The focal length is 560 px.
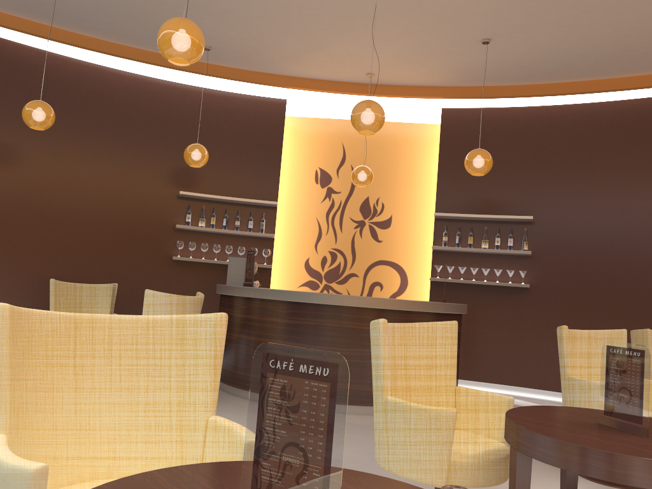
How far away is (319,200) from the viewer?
8700 mm

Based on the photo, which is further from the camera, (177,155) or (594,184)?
(177,155)

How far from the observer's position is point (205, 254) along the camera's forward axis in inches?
304

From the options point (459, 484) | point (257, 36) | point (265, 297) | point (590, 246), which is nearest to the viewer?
point (459, 484)

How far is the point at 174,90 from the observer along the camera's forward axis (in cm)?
772

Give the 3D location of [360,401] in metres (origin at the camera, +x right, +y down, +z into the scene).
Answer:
(0.32, 1.46, 5.24)

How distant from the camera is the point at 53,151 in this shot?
7.01m

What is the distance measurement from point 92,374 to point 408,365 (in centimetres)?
166

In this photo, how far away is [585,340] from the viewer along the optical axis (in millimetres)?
4296

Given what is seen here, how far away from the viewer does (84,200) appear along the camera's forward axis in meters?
7.17

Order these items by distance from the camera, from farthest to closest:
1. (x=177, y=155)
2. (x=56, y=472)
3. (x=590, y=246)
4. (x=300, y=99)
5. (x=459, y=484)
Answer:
(x=300, y=99), (x=177, y=155), (x=590, y=246), (x=459, y=484), (x=56, y=472)

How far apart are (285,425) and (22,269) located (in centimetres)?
677

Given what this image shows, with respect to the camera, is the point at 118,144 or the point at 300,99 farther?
the point at 300,99

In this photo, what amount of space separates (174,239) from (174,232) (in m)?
0.10

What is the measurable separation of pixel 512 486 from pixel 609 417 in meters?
0.49

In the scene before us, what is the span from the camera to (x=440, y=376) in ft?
9.86

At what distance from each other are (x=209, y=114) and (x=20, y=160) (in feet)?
8.01

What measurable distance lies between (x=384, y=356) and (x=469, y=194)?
5.55 m

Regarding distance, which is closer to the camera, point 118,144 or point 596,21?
point 596,21

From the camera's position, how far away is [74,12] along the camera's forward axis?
633 centimetres

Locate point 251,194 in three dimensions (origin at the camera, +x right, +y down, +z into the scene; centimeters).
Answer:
(-105, -70, 792)

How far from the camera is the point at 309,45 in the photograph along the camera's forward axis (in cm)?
670

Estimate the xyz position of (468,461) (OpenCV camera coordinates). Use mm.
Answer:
(601, 915, 2375)
